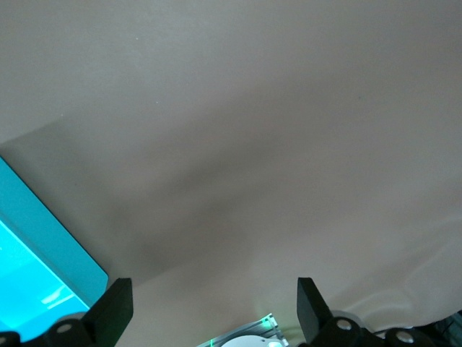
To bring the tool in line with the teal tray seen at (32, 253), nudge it left.
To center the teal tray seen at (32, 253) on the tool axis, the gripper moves 276 mm left and 67 mm down.
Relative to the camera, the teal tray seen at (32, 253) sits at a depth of 396 mm.
